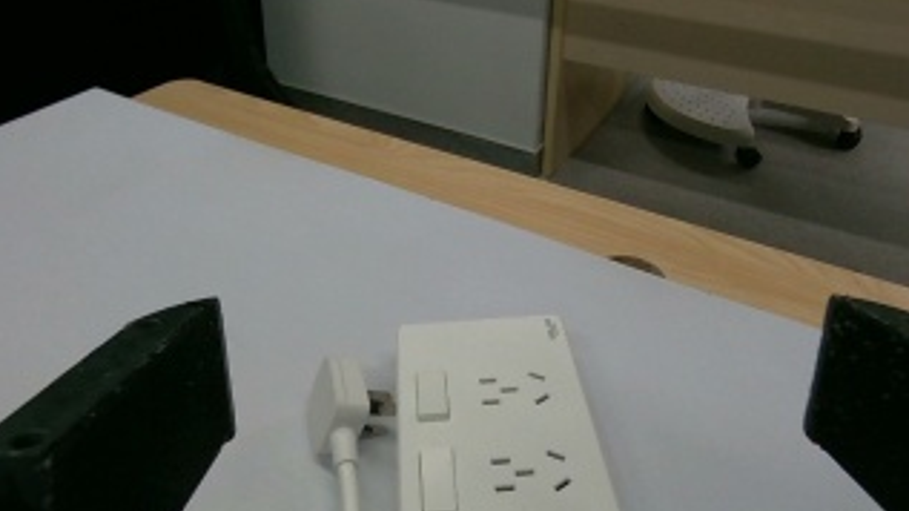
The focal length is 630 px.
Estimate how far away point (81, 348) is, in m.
0.343
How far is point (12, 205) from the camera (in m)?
0.458
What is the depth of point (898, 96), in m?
1.203
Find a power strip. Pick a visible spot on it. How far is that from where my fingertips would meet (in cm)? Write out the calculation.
Where the fingertips would meet: at (512, 314), depth: about 11.2 cm
Power strip: at (508, 495), depth: about 24.6 cm
Forward = object depth - fingertip depth = 24.6 - 11.2 = 13.4 cm
Right of the fingertips: about 0.9 cm
Down from the fingertips: about 7.9 cm
Distance = sqrt(forward^2 + right^2 + down^2) = sqrt(13.4^2 + 0.9^2 + 7.9^2) = 15.6 cm
